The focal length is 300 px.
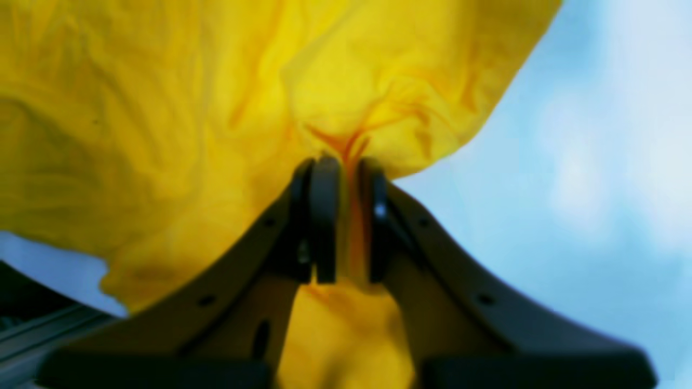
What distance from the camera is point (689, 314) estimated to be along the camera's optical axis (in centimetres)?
12.5

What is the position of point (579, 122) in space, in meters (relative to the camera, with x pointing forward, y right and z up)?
(0.127, 0.100, 0.031)

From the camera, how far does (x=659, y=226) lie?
0.122 metres

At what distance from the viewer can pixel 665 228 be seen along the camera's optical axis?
0.398 ft

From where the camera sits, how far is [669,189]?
11.9 cm

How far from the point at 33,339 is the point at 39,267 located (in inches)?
3.07

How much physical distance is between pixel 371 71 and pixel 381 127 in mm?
25

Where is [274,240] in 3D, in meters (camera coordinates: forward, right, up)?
(0.077, -0.019, -0.012)

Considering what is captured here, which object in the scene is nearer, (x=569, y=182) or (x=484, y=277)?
(x=484, y=277)

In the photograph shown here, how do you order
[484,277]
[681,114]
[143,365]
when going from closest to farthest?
[143,365], [484,277], [681,114]

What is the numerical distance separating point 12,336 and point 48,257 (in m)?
0.110

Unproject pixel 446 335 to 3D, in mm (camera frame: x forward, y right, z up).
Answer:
(65, 22, -31)

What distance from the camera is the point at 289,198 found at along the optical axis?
0.094 m

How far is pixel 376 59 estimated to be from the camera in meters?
0.125

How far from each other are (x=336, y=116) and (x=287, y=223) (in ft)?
0.199

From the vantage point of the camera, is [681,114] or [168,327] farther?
[681,114]

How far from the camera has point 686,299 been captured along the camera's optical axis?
0.124 m

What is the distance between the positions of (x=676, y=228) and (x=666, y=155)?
0.031m

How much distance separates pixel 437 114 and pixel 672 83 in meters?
0.093

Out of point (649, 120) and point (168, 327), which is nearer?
point (168, 327)

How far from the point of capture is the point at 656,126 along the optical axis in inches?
4.64

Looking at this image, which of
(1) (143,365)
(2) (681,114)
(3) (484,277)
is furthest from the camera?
(2) (681,114)

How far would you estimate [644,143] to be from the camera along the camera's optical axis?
120mm
